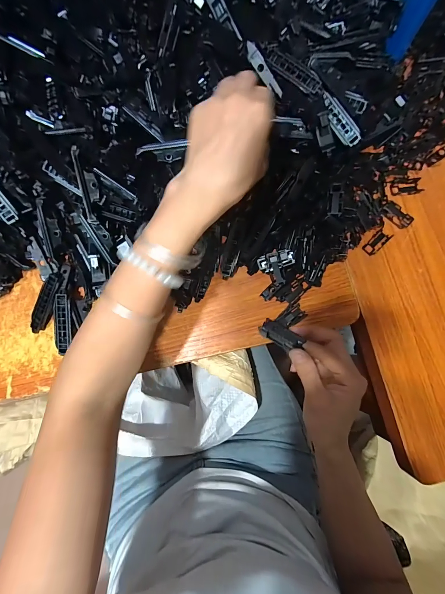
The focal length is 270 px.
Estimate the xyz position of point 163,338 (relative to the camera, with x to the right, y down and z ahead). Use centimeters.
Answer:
(-7.6, 5.4, 34.9)

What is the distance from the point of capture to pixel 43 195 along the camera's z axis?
315 mm

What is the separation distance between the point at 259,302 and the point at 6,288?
330 millimetres

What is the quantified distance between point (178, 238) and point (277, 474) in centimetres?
37.0

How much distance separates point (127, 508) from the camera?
384 mm

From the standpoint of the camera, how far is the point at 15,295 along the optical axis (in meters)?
0.358

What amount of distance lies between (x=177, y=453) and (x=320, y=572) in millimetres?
215

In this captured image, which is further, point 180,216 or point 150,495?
point 150,495

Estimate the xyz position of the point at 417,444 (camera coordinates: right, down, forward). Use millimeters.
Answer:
(234, 177, 325)

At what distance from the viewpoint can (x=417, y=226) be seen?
37.3cm

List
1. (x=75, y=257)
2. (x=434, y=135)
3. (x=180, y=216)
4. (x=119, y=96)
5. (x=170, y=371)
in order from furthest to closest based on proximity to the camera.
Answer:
(x=170, y=371), (x=434, y=135), (x=75, y=257), (x=119, y=96), (x=180, y=216)

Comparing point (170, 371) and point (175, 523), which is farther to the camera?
point (170, 371)

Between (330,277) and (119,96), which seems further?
(330,277)

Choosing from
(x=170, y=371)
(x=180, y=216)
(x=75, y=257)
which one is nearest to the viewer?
(x=180, y=216)

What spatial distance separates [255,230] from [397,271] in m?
0.200

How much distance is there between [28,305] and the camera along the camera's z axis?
0.356 meters

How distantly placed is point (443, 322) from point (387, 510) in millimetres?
615

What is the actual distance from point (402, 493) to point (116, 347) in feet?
2.657

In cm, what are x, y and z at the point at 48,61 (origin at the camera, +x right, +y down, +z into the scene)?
(-22.9, -30.9, 35.7)

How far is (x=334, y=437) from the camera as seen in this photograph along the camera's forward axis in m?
0.255

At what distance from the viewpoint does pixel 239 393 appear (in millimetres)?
418

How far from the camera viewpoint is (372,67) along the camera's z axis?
31.7 cm

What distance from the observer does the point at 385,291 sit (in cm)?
35.8
